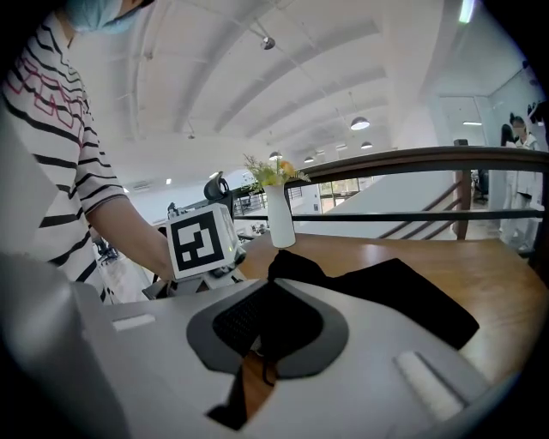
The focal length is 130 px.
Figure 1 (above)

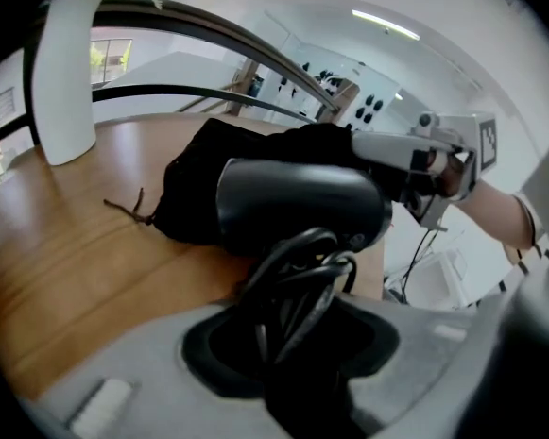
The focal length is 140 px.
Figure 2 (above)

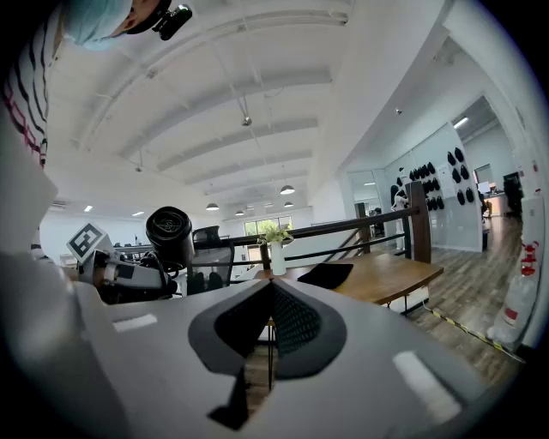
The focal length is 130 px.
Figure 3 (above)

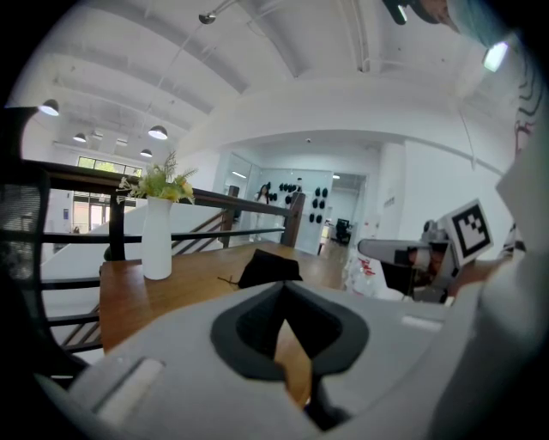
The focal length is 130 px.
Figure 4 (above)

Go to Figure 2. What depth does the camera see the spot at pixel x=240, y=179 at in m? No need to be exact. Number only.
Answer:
0.1
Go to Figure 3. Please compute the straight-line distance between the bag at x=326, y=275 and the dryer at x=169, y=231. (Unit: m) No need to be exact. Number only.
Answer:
0.8
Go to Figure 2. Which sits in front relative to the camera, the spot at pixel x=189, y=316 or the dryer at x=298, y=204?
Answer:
spot at pixel x=189, y=316
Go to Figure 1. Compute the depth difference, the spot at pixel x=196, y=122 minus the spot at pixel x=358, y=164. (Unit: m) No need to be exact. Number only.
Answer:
2.6
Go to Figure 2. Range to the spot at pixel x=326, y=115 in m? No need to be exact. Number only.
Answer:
1.0
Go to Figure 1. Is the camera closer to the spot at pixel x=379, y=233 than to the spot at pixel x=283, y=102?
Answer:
Yep
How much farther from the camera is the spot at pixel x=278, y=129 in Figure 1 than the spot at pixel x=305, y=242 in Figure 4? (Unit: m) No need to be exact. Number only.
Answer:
0.6
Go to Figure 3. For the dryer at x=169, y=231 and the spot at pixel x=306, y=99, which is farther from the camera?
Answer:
spot at pixel x=306, y=99
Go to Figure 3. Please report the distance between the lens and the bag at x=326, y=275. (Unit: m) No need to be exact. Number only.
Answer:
0.7
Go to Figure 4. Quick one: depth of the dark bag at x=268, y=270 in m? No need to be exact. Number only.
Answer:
0.5
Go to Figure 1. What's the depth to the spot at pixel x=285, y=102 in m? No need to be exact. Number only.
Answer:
3.1
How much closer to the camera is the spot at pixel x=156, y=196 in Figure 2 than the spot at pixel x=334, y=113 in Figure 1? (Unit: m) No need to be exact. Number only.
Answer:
3.3
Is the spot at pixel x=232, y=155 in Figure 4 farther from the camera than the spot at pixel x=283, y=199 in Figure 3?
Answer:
Nope
